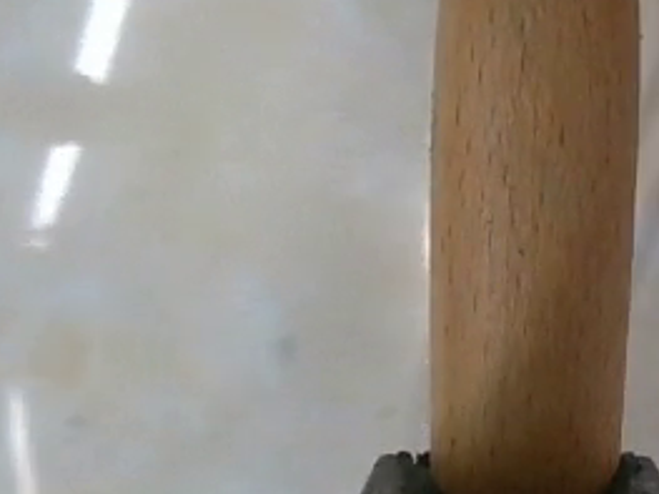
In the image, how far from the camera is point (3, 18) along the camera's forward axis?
0.24 m

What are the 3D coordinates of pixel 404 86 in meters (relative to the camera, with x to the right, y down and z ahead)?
(0.015, -0.030, 0.209)

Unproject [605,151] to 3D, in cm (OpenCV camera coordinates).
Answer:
(2.8, -1.0, 11.0)

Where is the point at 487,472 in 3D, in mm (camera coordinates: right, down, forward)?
(18, 25, 119)

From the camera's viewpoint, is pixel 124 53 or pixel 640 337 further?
pixel 124 53

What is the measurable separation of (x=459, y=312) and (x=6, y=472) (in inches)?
7.56

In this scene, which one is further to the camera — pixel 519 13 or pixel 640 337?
pixel 640 337

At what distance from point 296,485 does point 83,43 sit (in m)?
0.10

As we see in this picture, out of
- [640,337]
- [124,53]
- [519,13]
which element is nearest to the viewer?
[519,13]

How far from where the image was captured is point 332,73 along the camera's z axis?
215 millimetres

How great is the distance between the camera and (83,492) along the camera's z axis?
0.27 m

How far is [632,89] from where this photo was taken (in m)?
0.11

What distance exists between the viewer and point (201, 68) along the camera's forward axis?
0.23m

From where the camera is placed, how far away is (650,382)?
203 mm

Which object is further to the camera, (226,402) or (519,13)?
(226,402)

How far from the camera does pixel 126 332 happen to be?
0.25 metres

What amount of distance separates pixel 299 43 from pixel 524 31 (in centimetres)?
11.2

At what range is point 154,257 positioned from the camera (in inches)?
9.59

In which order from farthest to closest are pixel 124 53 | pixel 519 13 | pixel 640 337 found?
pixel 124 53 → pixel 640 337 → pixel 519 13

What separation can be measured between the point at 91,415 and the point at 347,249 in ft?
0.26

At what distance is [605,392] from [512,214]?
0.02m

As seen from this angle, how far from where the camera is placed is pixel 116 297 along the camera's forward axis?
251 millimetres

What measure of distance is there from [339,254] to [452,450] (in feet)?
0.35
